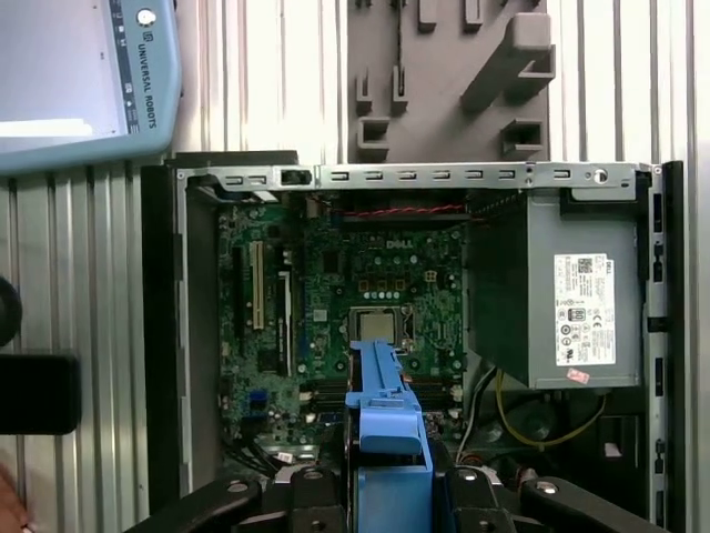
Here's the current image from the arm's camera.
### What is the true 3D distance from the surface at (280, 494) to the surface at (698, 327), in inches? Round it. Tell me briefly.
~21 inches

### How much distance separates the camera from the surface at (280, 494), in inches? Round it. Tell me briefly.
4 inches from the camera.

### Would you say the surface at (520, 32) lies more than 6 inches from where the camera is? Reply YES or NO.
YES

### So is the surface at (131, 64) further from the camera than 8 inches, would you say? Reply YES or NO.
YES

### depth of the surface at (563, 245)
(in inches) Round it. Tell me briefly.
Its depth is about 12 inches.

### what's the real distance the surface at (131, 64) to the surface at (563, 245)
(in inches) Round it. Tell me briefly.
The distance is about 16 inches.

### please estimate depth for the surface at (698, 327)
(in inches) Round it. Tell me briefly.
The camera is 18 inches from the surface at (698, 327).

